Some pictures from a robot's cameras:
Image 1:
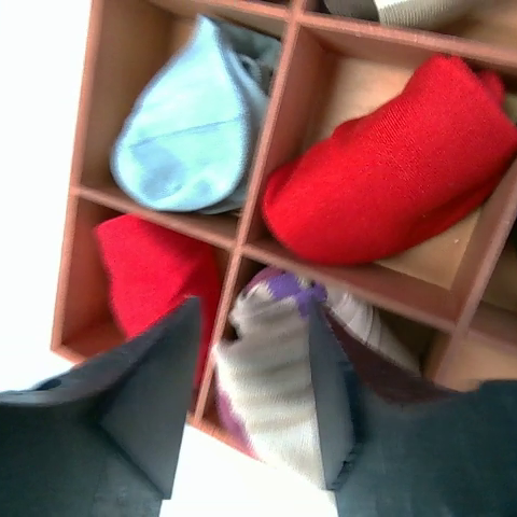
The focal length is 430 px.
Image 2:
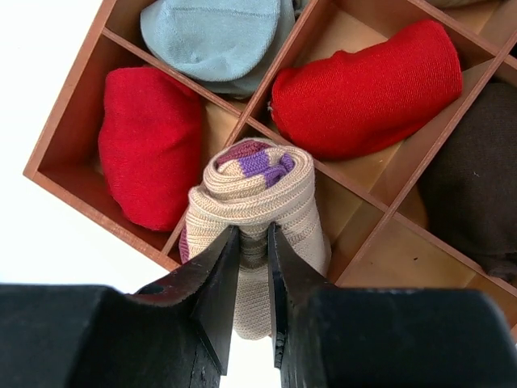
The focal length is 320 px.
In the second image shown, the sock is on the left.
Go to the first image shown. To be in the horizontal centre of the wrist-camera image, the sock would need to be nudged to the left.
